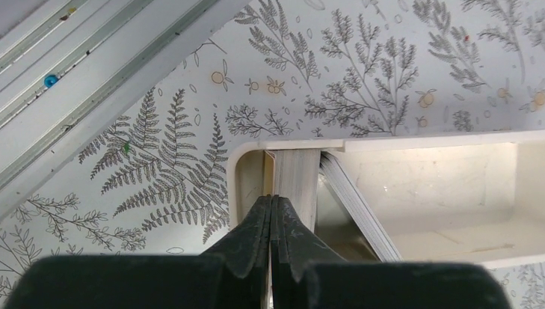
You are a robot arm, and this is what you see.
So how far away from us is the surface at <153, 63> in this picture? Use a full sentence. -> The camera is separated from the surface at <153, 63> by 237 mm.
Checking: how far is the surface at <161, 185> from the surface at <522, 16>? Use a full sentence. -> In the real scene, the surface at <161, 185> and the surface at <522, 16> are separated by 332 mm, point to point.
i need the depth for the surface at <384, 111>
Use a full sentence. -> Relative to the camera, the surface at <384, 111> sits at a depth of 260 mm.
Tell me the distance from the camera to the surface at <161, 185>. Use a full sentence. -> By my estimate, the surface at <161, 185> is 234 mm from the camera.
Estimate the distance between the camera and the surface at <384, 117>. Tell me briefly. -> The scene depth at the surface at <384, 117> is 260 mm.
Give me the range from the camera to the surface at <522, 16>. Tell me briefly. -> The surface at <522, 16> is at a depth of 276 mm.
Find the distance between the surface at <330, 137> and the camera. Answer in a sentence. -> The distance from the camera to the surface at <330, 137> comes out to 253 mm.
